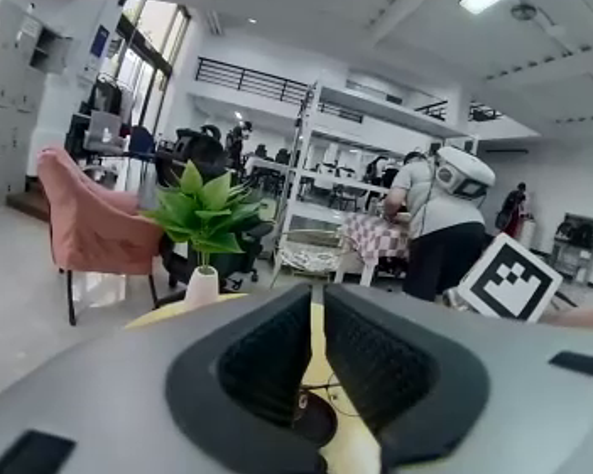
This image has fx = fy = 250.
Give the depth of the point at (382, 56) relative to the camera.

It's about 2461 mm away.

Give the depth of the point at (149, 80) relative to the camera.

It's about 4906 mm away.

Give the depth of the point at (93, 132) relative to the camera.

It's about 2797 mm away.

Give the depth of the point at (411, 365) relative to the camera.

It's about 73 mm away.

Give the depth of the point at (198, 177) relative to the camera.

It's about 347 mm away.

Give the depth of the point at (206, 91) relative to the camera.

It's about 5008 mm away.

